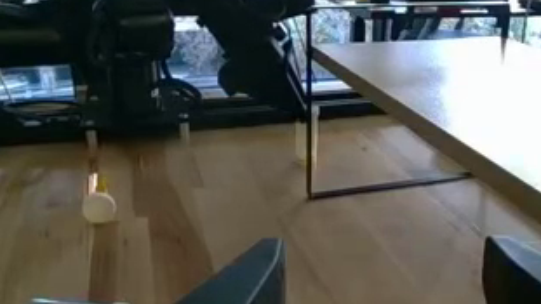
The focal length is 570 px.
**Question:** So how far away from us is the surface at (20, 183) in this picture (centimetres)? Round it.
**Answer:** around 58 centimetres

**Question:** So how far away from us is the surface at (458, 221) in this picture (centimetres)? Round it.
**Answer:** around 49 centimetres

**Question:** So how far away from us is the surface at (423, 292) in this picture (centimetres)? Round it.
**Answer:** around 39 centimetres

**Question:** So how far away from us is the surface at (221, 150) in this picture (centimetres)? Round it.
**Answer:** around 66 centimetres

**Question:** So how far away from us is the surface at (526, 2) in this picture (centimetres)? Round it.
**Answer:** around 239 centimetres

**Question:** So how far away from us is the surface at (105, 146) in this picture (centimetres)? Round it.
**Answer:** around 68 centimetres

